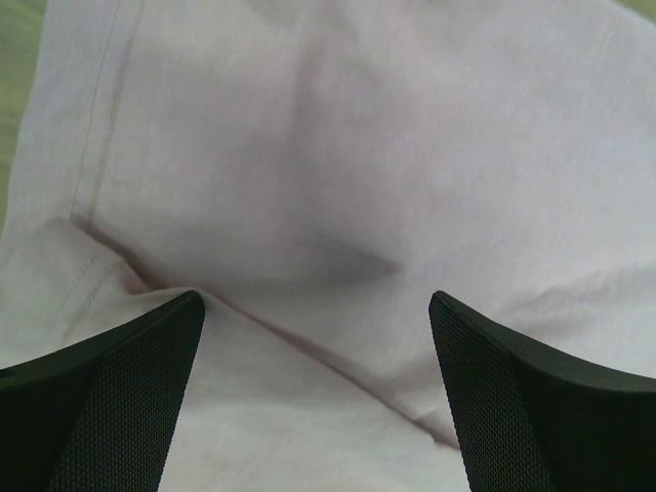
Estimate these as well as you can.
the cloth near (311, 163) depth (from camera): 148 mm
